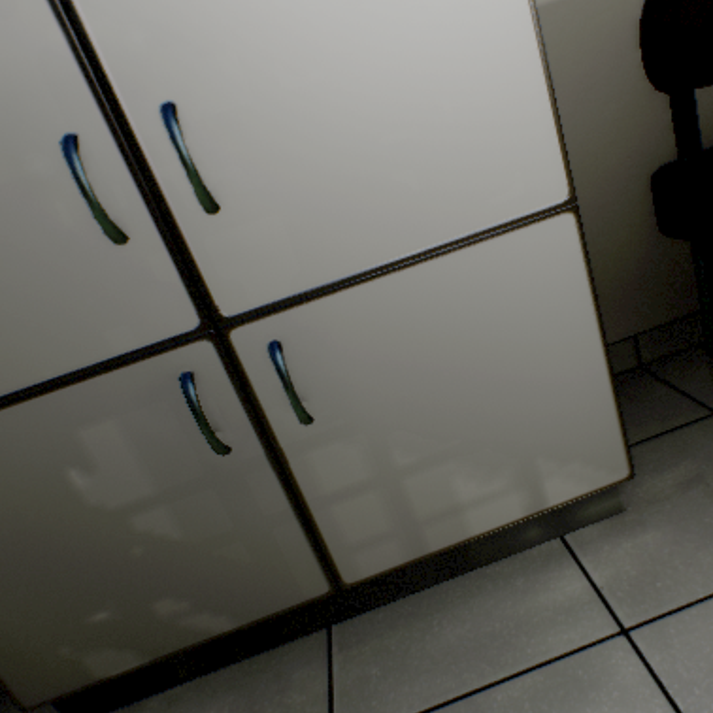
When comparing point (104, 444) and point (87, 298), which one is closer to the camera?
point (87, 298)

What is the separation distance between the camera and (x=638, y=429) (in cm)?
142

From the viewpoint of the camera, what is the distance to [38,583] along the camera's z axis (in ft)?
3.53

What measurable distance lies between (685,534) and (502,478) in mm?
365

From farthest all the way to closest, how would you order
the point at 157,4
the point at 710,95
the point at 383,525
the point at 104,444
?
1. the point at 710,95
2. the point at 383,525
3. the point at 104,444
4. the point at 157,4

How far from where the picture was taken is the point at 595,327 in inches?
39.4

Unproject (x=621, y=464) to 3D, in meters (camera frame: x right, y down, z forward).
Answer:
(0.51, 0.21, 1.08)

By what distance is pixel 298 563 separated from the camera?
43.1 inches

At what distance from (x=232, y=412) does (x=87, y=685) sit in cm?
59

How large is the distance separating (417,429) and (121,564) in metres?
0.55

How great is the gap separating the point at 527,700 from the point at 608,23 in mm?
1540

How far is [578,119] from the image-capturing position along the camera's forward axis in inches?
60.8

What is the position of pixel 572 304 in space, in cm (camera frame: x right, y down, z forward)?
(37, -9, 99)

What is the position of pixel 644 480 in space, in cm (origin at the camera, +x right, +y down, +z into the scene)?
(63, 27, 123)

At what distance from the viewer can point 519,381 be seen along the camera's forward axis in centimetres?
102

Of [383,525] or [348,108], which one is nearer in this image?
[348,108]

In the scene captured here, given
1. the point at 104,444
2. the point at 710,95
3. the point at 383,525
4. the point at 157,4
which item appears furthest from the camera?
the point at 710,95

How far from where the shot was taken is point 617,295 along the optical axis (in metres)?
1.68

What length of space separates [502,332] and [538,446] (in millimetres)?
228

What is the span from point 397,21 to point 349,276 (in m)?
0.36

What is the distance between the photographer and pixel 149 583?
3.57 ft

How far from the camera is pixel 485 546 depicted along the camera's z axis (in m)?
1.16

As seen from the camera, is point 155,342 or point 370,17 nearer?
point 370,17
